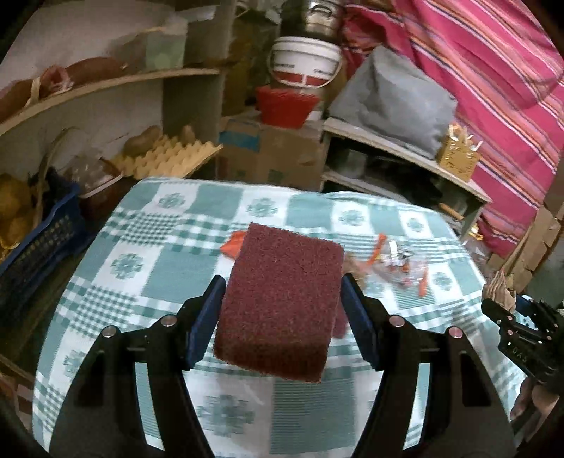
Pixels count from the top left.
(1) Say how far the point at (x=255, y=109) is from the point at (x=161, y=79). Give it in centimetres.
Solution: 46.7 centimetres
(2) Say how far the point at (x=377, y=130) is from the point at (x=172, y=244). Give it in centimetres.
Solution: 83.8 centimetres
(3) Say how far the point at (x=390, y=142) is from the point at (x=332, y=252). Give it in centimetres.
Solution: 79.2 centimetres
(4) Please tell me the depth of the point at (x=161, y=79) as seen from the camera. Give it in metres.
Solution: 0.579 metres
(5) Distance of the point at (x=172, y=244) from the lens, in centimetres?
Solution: 27.0 centimetres
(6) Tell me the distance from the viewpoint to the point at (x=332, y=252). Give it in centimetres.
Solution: 12.7 centimetres
